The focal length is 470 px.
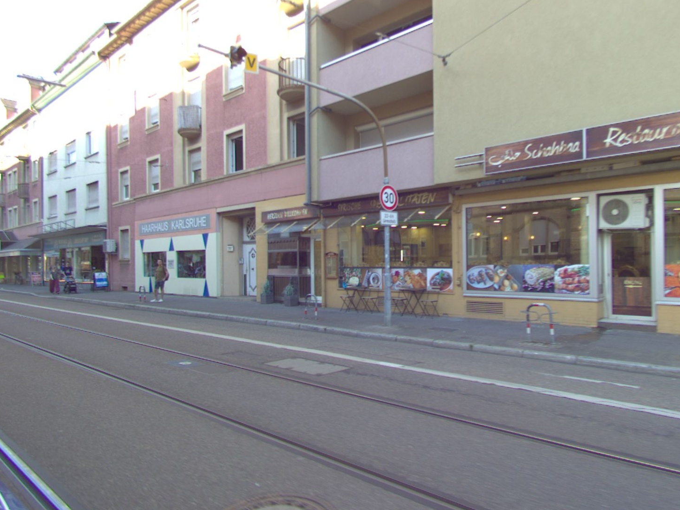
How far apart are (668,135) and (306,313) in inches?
389

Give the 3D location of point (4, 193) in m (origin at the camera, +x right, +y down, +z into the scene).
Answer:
(-32.36, -5.77, 46.93)

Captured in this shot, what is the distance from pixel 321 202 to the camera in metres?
15.0

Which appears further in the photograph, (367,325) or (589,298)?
(367,325)

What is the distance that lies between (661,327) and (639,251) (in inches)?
243

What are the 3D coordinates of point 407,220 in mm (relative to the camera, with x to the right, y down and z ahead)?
(1742, -874, 11961)

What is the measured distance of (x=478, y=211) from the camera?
1223 centimetres

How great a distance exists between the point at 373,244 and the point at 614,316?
397 inches

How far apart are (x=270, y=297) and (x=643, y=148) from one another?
12.4 metres

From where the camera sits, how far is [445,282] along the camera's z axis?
12.0 metres

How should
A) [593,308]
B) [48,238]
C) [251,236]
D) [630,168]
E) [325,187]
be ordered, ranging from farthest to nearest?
[48,238] → [251,236] → [325,187] → [593,308] → [630,168]

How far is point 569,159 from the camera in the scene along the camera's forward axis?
8.99 metres

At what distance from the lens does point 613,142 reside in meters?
8.42

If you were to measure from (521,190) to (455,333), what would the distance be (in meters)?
3.70

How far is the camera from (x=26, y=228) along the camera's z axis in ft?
131

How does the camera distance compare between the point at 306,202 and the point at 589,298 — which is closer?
the point at 589,298

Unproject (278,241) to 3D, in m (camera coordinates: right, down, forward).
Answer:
(-2.19, -0.47, 16.92)

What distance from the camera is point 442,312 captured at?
12094 mm

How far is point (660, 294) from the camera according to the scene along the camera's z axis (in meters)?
8.74

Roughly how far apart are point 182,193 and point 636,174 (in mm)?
18402

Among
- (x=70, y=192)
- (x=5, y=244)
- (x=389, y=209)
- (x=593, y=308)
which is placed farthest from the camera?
(x=5, y=244)

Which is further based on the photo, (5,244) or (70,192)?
(5,244)

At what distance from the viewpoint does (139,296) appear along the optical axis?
76.8ft
